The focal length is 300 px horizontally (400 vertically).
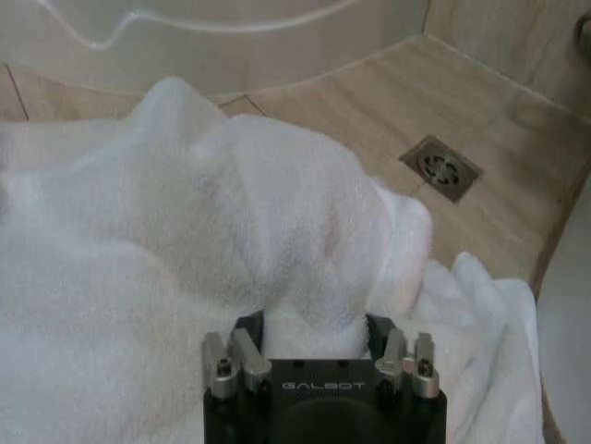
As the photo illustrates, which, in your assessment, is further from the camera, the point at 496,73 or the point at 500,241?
the point at 496,73

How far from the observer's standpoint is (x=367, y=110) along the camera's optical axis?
554 millimetres

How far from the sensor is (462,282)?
32.2 cm

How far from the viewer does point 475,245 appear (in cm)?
40.1

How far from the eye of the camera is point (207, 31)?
1.538ft

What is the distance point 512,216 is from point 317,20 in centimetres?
40.1

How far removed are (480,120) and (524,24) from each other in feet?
0.68

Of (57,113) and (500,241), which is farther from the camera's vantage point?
(57,113)

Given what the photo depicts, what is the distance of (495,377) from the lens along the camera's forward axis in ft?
0.82

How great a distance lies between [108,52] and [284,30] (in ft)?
0.93

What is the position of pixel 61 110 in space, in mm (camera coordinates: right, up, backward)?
(-376, 137, -470)

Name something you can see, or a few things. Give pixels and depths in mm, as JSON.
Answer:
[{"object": "small floor drain", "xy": [441, 166], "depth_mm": 487}]

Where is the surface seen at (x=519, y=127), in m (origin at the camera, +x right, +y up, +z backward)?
(0.420, 0.142, -0.570)

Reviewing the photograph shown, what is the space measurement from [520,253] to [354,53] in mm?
430

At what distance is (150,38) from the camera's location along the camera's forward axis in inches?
18.15

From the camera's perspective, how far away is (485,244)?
405 mm

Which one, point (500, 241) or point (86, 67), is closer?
point (500, 241)

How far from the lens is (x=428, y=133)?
1.753ft
